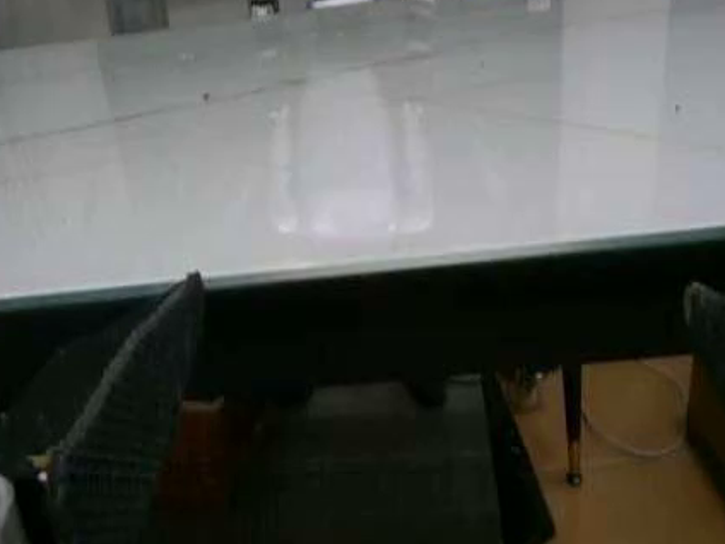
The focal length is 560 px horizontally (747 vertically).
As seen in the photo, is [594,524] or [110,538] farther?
[594,524]

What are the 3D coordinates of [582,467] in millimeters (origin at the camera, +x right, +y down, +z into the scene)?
(466, 310, 1144)

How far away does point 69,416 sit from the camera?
79 millimetres

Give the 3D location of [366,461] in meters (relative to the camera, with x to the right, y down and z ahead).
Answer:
(0.010, 0.277, 1.079)

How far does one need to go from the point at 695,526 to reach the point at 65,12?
262.8cm

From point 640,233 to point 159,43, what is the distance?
67.7 centimetres

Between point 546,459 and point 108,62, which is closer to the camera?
point 108,62

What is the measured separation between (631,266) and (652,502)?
1.04 metres

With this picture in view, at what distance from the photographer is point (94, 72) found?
22.31 inches

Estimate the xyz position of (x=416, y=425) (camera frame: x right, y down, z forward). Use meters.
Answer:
(0.113, 0.236, 1.136)

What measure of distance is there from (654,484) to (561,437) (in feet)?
0.65

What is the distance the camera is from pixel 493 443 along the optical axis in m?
1.11

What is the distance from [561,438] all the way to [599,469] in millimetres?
99

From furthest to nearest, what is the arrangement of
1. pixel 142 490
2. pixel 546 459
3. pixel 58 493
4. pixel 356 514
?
pixel 546 459 > pixel 356 514 > pixel 142 490 > pixel 58 493

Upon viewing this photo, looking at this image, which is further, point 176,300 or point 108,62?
point 108,62

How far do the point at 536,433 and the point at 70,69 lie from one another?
1.04 meters

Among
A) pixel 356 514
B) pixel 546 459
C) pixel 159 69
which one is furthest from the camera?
pixel 546 459

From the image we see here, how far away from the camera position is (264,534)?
39.12 inches

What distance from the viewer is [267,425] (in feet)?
3.90

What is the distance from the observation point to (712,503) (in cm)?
103.1

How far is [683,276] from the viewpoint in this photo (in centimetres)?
19.0

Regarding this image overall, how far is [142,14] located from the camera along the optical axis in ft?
6.12

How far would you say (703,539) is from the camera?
3.209 ft
